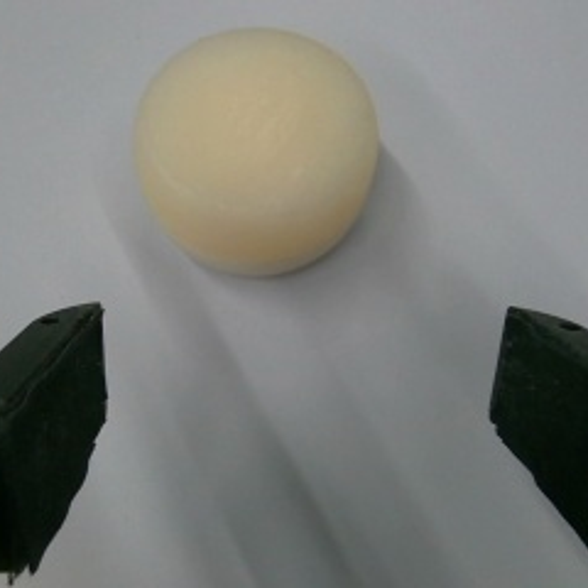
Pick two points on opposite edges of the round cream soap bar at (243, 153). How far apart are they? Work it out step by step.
True size ≈ 6.1 cm
Edges: (135, 153), (378, 153)
Apparent size = 378 − 135 = 243 px
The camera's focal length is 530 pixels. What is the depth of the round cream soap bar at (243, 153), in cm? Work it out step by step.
Depth = focal length × true size ÷ apparent size = 530 × 6.1 ÷ 243 = 13.3 cm
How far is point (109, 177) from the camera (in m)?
0.17
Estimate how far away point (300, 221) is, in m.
0.13
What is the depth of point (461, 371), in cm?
14.3
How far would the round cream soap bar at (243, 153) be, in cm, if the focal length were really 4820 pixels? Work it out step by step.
Depth = focal length × true size ÷ apparent size = 4820 × 6.1 ÷ 243 = 121.0 cm
